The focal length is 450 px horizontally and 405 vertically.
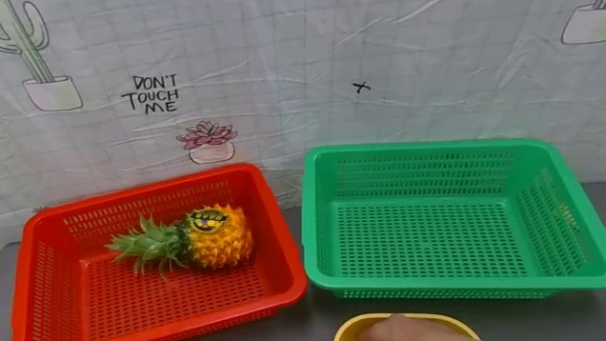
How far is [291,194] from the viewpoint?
2.410 feet

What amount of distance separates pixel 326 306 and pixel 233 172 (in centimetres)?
25.0

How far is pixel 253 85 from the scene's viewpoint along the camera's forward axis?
0.587 meters

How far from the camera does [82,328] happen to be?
56.6 centimetres

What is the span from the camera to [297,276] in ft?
1.712

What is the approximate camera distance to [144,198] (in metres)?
0.648

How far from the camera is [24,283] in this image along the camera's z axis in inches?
20.66

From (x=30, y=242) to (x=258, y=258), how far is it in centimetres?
31.6

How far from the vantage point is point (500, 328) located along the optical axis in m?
0.560

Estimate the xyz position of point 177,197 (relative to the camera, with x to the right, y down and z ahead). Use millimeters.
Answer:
(-189, 44, 658)

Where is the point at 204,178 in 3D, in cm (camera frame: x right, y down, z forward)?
(-14.5, 1.3, 65.2)

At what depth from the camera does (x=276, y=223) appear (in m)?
0.582

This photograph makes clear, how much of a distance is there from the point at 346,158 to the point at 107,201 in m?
0.369

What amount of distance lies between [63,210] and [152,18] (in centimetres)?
34.5

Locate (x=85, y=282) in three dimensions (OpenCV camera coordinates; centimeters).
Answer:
(-32.6, 18.3, 62.7)

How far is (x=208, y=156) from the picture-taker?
2.160 ft

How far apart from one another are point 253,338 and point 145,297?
0.175 m
